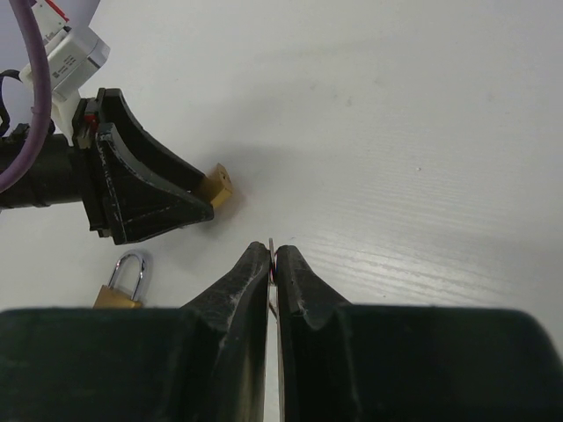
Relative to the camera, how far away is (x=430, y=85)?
280 millimetres

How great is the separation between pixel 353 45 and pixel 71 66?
0.804ft

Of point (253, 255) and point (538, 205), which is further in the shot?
point (538, 205)

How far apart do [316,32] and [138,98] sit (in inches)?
11.20

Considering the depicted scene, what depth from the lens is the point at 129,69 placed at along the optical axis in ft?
1.800

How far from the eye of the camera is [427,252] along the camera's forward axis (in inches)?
9.49

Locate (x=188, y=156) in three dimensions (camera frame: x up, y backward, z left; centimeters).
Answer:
(6.0, -40.4, 10.6)

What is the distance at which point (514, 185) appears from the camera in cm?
22.8

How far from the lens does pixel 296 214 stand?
0.305 m

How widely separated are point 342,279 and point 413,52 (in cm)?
20.5

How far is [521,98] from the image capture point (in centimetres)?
24.3

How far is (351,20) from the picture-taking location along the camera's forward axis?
0.346 meters

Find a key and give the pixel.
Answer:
(271, 245)

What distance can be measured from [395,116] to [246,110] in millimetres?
164

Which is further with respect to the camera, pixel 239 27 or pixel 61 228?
pixel 61 228

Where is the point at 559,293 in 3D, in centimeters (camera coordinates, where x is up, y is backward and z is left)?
(-4.9, -19.9, -16.3)

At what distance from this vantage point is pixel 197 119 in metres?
0.419
